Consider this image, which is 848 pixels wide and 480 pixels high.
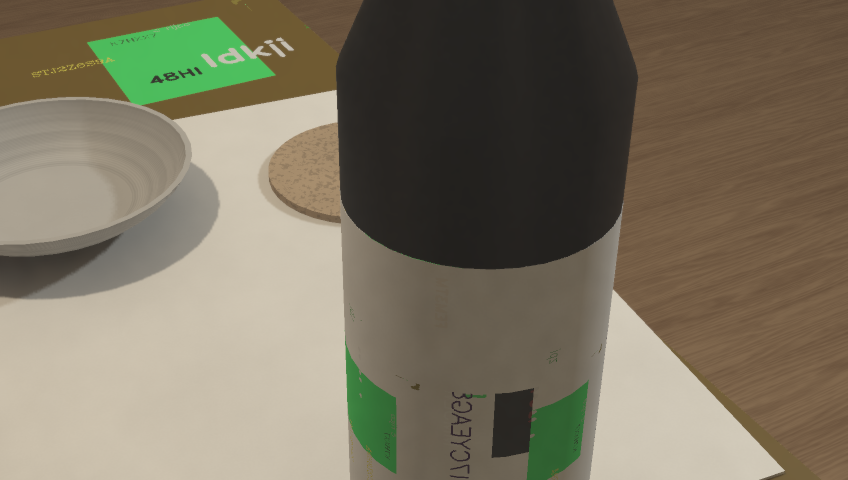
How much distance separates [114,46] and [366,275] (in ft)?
1.616

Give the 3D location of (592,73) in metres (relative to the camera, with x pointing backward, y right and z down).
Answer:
(-0.274, 0.039, -0.038)

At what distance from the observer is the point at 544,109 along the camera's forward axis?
269 millimetres

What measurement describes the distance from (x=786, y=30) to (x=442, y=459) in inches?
90.57

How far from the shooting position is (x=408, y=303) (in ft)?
0.987

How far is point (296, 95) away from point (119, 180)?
0.437 feet

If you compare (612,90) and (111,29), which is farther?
(111,29)

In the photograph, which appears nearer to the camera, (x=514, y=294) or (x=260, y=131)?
(x=514, y=294)

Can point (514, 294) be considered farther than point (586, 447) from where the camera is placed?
No

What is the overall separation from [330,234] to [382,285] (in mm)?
269

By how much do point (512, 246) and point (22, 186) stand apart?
0.384 meters

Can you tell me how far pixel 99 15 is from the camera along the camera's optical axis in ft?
8.129

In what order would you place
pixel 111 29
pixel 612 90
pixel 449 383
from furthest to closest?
pixel 111 29 > pixel 449 383 > pixel 612 90

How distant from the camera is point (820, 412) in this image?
4.864 feet

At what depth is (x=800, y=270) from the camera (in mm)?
1737

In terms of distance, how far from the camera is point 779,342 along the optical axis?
1.597 metres

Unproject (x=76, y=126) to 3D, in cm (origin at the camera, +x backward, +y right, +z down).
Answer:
(-62.4, -18.3, -6.0)

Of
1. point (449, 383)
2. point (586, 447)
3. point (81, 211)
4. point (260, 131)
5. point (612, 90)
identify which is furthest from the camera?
point (260, 131)

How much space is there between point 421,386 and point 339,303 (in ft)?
0.704

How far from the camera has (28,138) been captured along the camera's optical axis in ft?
2.027

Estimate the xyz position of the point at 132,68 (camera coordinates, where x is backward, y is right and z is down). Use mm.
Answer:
(-722, -177, -104)

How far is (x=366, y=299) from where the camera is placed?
313mm

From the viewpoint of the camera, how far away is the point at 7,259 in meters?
0.551
